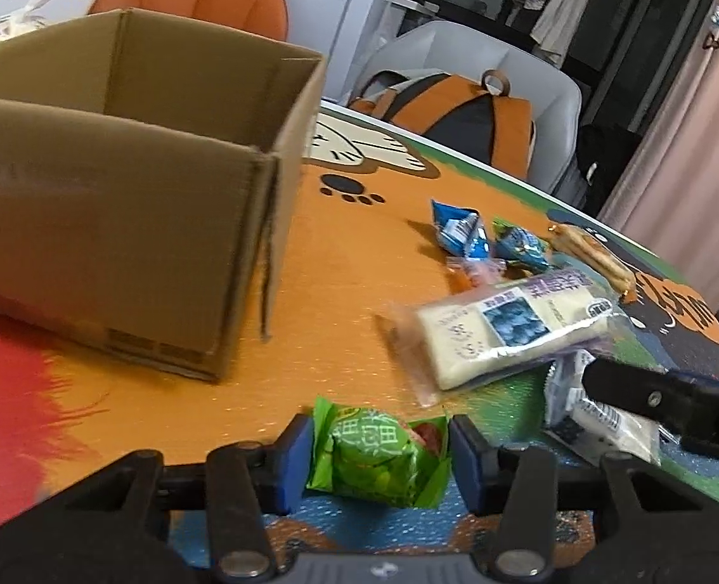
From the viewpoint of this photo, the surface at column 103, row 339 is 16.2 centimetres away.
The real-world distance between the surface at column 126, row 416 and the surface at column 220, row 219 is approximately 8.3 centimetres.
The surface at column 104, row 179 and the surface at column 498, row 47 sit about 99.9 centimetres from each other.
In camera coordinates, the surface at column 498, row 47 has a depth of 90.0 centimetres.
